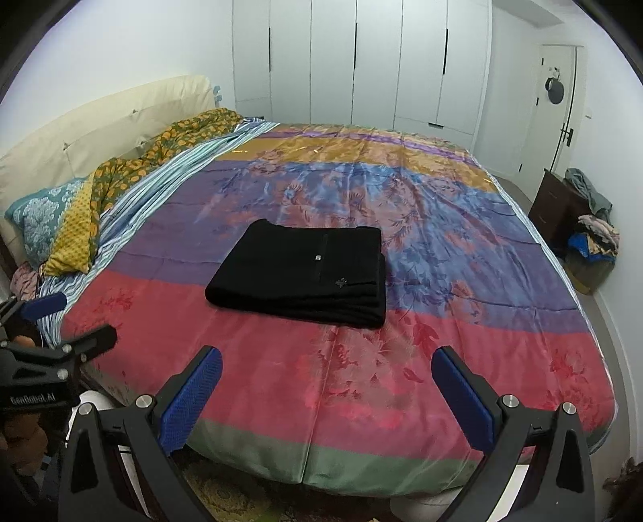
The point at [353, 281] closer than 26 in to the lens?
yes
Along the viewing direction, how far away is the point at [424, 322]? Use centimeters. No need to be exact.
approximately 40 cm
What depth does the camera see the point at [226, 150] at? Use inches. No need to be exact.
approximately 41 in
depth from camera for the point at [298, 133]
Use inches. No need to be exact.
approximately 50 in
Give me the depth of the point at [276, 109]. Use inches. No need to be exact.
approximately 79 in
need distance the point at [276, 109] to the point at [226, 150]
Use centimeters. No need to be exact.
approximately 140 cm
